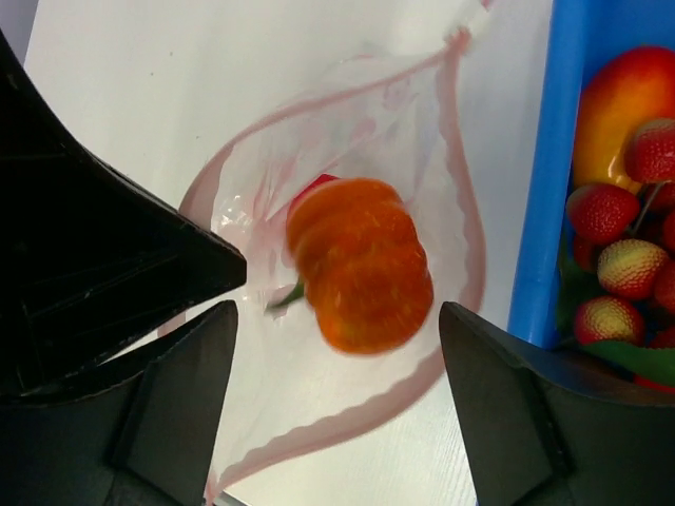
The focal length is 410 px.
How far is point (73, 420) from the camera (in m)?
0.060
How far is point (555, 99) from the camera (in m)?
0.212
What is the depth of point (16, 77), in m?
0.083
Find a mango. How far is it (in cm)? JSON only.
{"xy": [622, 105], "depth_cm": 26.0}
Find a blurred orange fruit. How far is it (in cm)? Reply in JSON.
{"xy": [361, 264], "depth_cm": 16.5}
